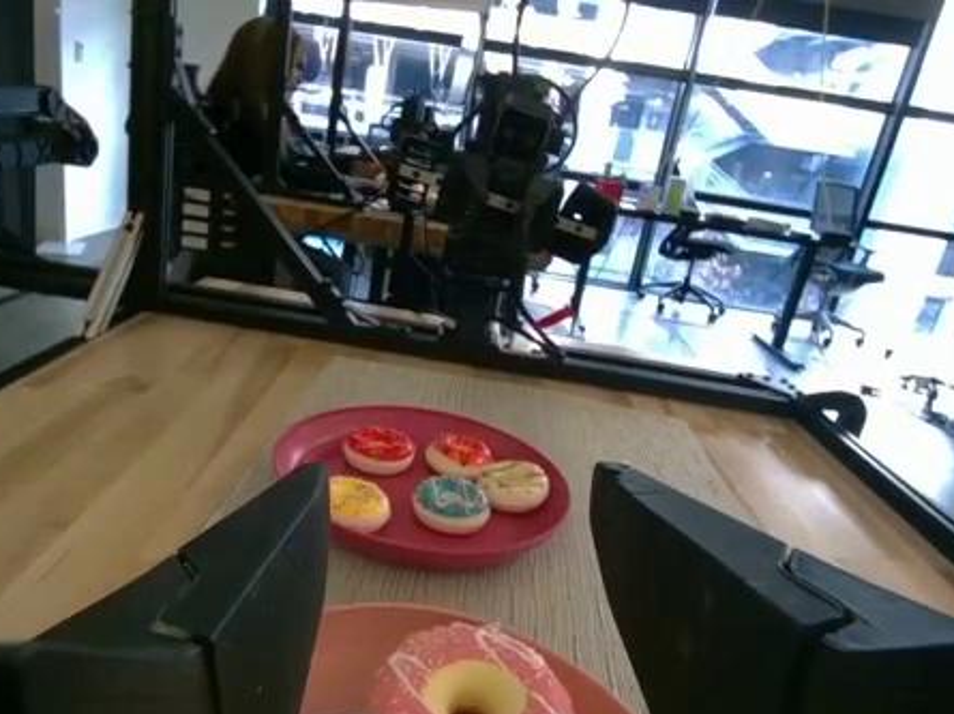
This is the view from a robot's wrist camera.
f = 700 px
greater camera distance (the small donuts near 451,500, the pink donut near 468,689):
The small donuts.
